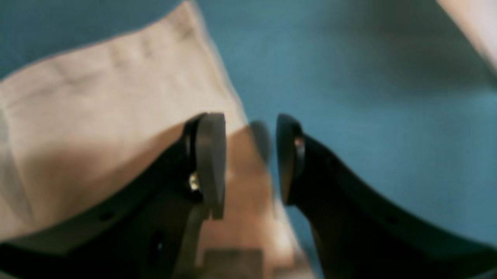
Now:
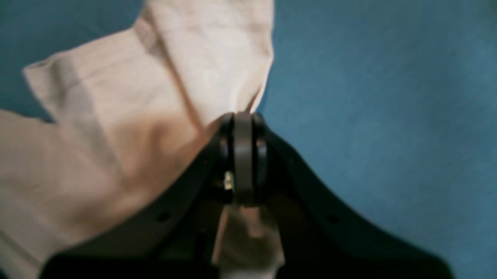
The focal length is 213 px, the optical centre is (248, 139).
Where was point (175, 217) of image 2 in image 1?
on the gripper
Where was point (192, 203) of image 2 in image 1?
on the gripper
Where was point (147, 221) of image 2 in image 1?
on the gripper
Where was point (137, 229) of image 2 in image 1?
on the gripper
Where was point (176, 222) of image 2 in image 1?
on the gripper
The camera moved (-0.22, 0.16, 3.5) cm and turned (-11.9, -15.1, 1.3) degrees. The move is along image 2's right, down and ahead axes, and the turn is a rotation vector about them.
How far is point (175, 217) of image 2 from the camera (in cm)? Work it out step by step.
In image 1: it moves with the camera, so can't triangulate
Depth ≈ 5.7 cm
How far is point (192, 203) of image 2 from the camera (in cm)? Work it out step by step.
In image 1: it moves with the camera, so can't triangulate
Depth ≈ 6.3 cm
